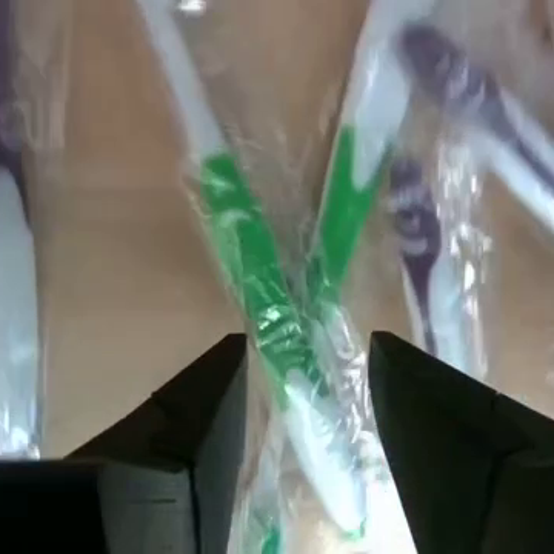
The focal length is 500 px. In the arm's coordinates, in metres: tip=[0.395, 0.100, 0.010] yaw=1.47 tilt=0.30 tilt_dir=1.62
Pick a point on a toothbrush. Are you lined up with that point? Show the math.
Toothbrush: pixel (240, 236)
Going straight down, the gripper lands at: (294, 332)
Gap right in the picture ≈ -0.014 m
Gap up in the picture ≈ 0.025 m
Picture right, in the arm's axes = (cos(yaw), sin(yaw)) = (cos(1.47), sin(1.47)) = (0.101, 0.995)
Picture up, in the arm's axes = (-sin(yaw), cos(yaw)) = (-0.995, 0.101)
Move = gap right * picture right + gap up * picture up = -0.014 * (0.101, 0.995) + 0.025 * (-0.995, 0.101) = (-0.026, -0.011) m
Goal = tip + move = (0.395, 0.100) + (-0.026, -0.011) = (0.369, 0.089) m
Distance to move = sqrt((-0.026)^2 + (-0.011)^2) = 0.028 m
Lined up (within 0.02 m)? 0.028 >= 0.02, so no
